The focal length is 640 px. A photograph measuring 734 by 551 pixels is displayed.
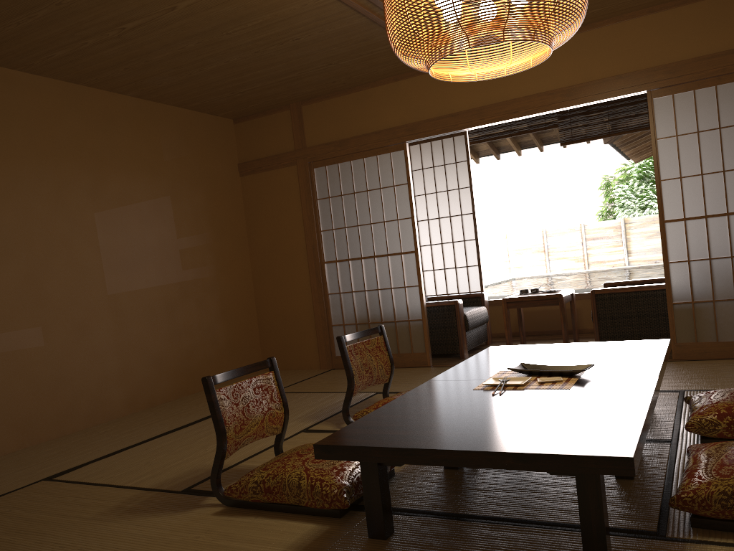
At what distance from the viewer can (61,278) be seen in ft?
14.6

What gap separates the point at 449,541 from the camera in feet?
6.85

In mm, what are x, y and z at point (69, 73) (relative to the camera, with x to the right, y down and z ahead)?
(-2085, -1505, 4460)

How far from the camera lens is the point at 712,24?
4297 mm

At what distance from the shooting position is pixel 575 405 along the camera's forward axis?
2.23 m

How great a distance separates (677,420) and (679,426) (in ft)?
0.38

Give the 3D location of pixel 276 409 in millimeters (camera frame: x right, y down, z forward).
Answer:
(-423, 565, 2968)

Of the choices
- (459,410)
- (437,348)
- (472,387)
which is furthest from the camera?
(437,348)

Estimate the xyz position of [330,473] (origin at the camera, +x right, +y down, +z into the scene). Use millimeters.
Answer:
(-142, 715, 2451)

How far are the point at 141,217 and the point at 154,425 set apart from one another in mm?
1730

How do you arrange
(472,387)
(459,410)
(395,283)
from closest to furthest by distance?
1. (459,410)
2. (472,387)
3. (395,283)

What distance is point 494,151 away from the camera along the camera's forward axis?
27.1ft

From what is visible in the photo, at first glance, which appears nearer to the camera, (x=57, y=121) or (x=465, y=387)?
(x=465, y=387)

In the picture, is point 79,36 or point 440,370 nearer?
point 79,36

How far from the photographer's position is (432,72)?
267 cm

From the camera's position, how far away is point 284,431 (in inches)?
120

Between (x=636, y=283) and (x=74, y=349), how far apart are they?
15.2 feet

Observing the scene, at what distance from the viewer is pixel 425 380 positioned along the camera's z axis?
16.0ft

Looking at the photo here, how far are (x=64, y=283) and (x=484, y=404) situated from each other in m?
3.34

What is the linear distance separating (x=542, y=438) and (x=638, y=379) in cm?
85

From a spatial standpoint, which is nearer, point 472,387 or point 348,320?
point 472,387

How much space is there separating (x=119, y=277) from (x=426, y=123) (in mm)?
2755

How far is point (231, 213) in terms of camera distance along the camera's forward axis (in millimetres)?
6110
